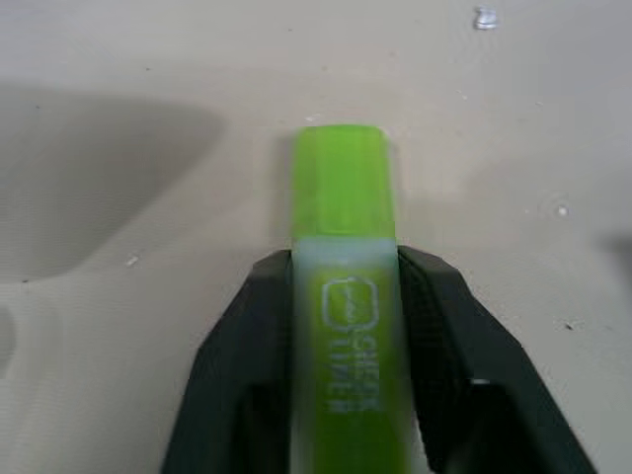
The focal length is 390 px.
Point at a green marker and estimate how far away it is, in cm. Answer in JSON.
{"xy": [354, 415], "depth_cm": 7.2}
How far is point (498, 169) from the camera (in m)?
0.12
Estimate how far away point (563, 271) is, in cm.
10.9
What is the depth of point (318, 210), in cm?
9.2
